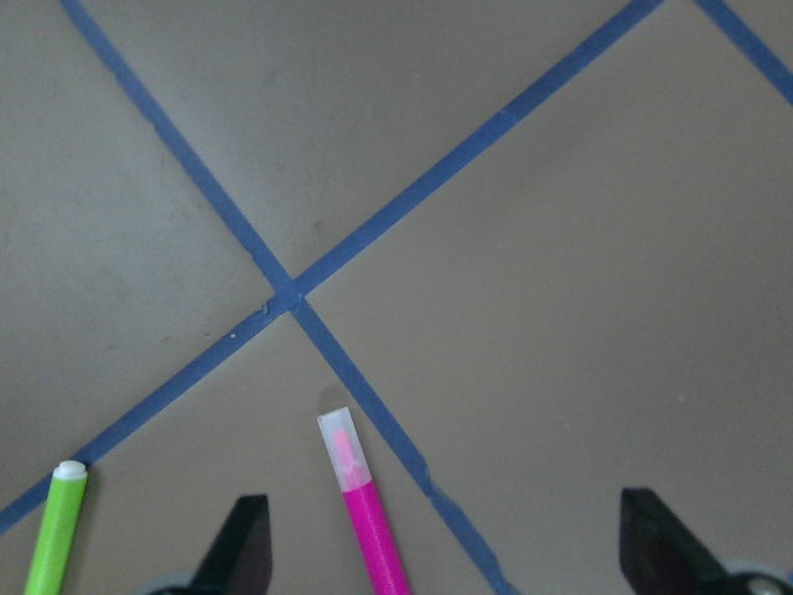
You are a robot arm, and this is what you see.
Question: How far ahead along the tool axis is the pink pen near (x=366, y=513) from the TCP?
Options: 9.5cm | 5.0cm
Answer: 9.5cm

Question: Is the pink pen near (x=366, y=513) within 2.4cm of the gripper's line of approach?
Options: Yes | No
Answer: No

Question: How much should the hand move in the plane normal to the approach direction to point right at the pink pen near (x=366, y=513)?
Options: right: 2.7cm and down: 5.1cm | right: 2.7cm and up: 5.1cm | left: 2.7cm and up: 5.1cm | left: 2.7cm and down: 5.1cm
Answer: left: 2.7cm and down: 5.1cm

